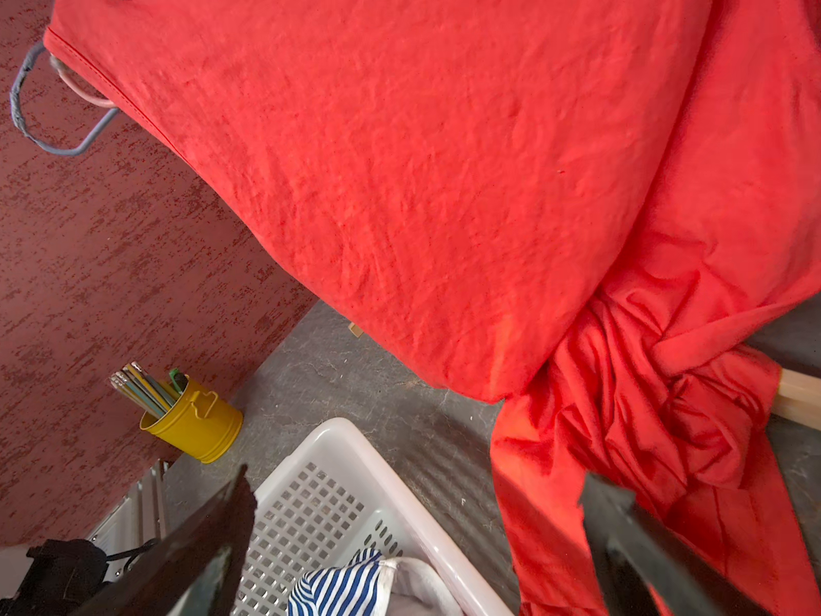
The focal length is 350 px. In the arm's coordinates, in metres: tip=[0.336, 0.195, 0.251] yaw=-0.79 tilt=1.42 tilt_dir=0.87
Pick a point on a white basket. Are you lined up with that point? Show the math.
White basket: pixel (335, 503)
Where the gripper would land if lowered vertically: below the image
Offset right in the image ≈ -0.201 m
Offset up in the image ≈ 0.119 m
Image right, in the arm's axes = (cos(yaw), sin(yaw)) = (cos(-0.79), sin(-0.79)) = (0.704, -0.710)
Image up, in the arm's axes = (-sin(yaw), cos(yaw)) = (0.710, 0.704)
Move = offset right * image right + offset up * image up = -0.201 * (0.704, -0.710) + 0.119 * (0.710, 0.704) = (-0.057, 0.226) m
New position = tip + move = (0.336, 0.195) + (-0.057, 0.226) = (0.279, 0.421) m
Distance to move = sqrt((-0.057)^2 + 0.226^2) = 0.233 m
Lined up (within 0.02 m)? 0.233 >= 0.02, so no
